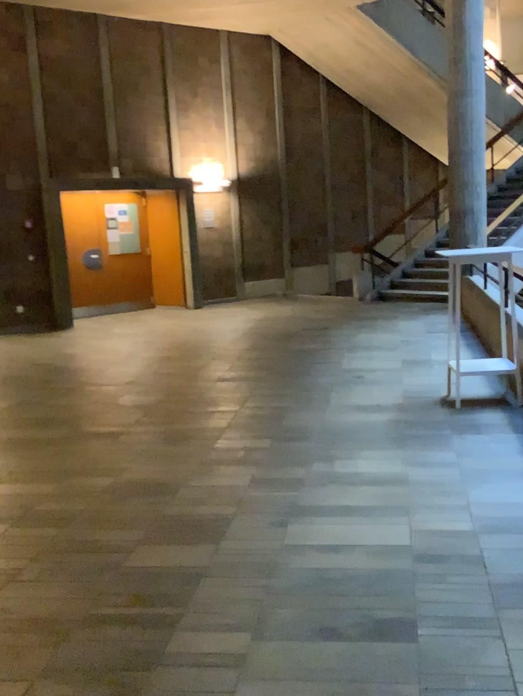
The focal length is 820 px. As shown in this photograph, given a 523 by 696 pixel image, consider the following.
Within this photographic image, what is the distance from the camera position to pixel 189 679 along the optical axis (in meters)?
2.77

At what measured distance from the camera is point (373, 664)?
2.79 metres

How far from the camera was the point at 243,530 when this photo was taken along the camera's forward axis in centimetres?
405

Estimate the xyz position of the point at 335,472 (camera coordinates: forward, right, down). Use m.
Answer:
(4.82, 0.43, 0.73)

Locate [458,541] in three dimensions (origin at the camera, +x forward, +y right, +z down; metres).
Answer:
(3.74, 0.90, 0.88)

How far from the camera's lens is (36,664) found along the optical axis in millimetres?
2929

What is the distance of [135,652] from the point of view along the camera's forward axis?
117 inches

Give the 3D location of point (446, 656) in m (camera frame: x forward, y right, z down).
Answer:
(2.81, 0.63, 1.05)

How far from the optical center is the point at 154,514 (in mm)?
4314

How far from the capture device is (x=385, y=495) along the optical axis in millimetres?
4398

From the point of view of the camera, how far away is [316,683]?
270 cm

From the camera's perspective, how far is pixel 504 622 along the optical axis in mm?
3009
